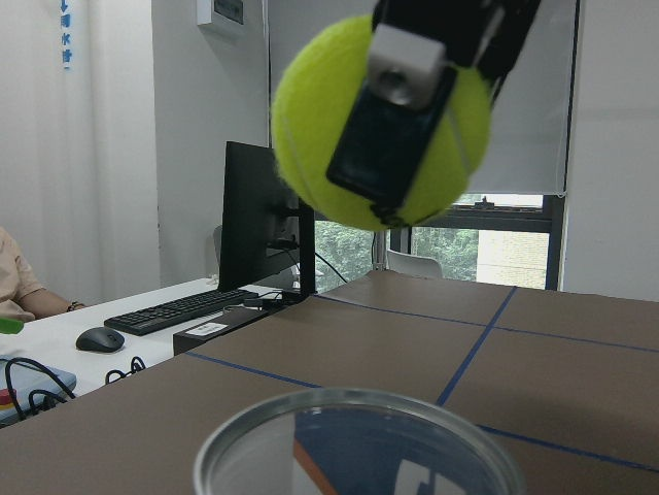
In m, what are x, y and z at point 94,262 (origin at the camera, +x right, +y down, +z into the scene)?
(-1.204, 0.066, 2.446)

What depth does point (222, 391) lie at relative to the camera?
24.51 inches

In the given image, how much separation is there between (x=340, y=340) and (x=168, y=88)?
76.27 inches

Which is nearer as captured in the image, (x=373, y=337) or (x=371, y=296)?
(x=373, y=337)

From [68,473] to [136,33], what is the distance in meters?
2.265

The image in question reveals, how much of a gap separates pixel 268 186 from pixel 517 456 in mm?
825

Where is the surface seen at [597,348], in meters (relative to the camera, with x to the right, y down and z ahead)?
(0.457, 0.168, 0.814)

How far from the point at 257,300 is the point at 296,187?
109.1 cm

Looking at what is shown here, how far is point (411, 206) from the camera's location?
185 millimetres

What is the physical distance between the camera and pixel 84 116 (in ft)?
7.683

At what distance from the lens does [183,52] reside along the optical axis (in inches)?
94.26

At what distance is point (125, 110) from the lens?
2307 mm

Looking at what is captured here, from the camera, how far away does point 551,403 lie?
0.608 m

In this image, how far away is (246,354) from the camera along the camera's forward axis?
75.4 centimetres

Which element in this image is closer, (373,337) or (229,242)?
(373,337)

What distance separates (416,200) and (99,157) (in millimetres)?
2557

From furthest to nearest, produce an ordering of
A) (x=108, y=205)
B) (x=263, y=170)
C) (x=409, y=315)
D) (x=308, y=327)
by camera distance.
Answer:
(x=108, y=205) > (x=263, y=170) > (x=409, y=315) > (x=308, y=327)

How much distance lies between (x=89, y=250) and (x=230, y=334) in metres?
1.916

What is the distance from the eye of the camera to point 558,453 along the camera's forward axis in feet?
1.627

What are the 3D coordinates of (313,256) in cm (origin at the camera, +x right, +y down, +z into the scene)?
(-4.2, 1.8, 123.9)

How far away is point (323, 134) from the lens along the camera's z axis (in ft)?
0.566

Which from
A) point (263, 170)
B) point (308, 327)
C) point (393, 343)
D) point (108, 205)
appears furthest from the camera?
point (108, 205)

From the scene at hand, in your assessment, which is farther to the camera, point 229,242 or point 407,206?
point 229,242
